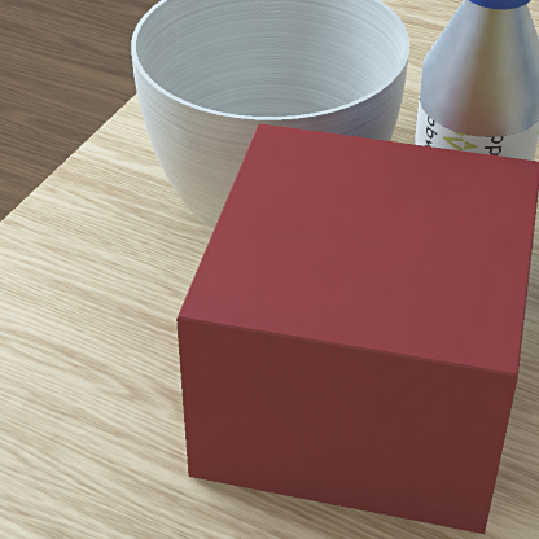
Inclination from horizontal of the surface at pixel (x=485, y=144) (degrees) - 90°
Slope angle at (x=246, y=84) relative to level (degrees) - 72°
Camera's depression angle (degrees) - 42°
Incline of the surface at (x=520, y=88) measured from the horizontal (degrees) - 66°
